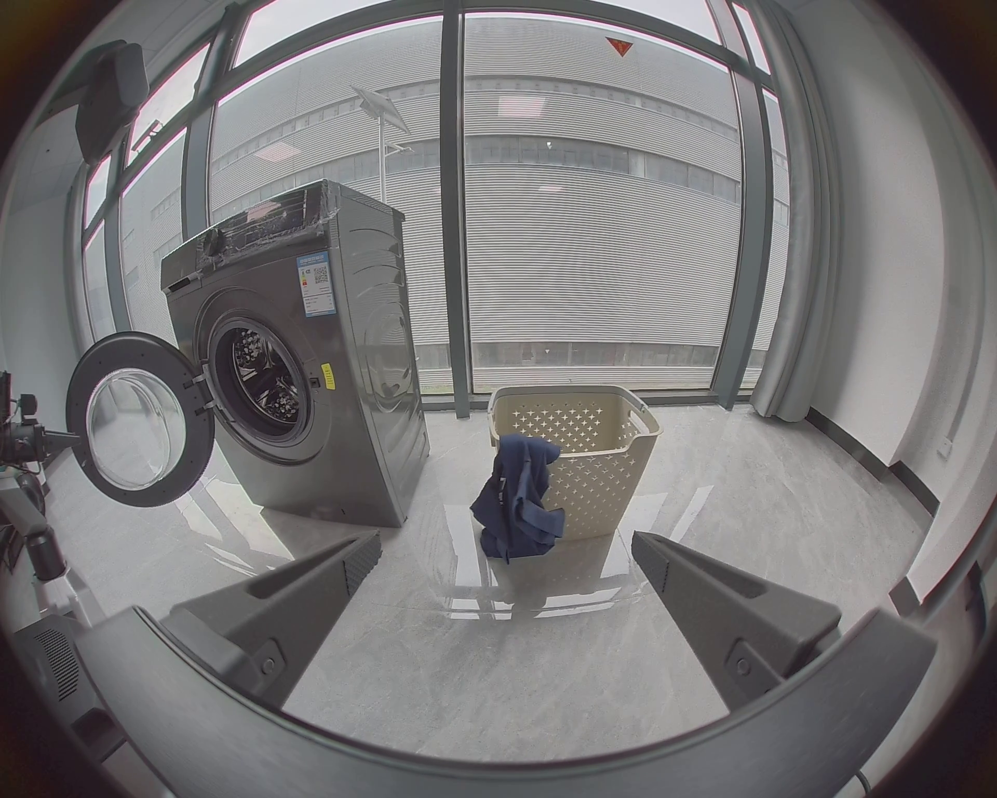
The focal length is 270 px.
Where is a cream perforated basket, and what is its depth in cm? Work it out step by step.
Position in the image: (604, 430)
Endpoints: (574, 385), (577, 539)
Apparent size = sqrt((577 - 574)^2 + (539 - 385)^2) = 154 px
Real size ≈ 41.1 cm
Distance from the camera = focal length * real size / apparent size = 270 * 41.1 / 154 = 72.1 cm
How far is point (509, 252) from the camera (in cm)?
107.4
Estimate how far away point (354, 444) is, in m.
0.548
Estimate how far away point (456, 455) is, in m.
1.008
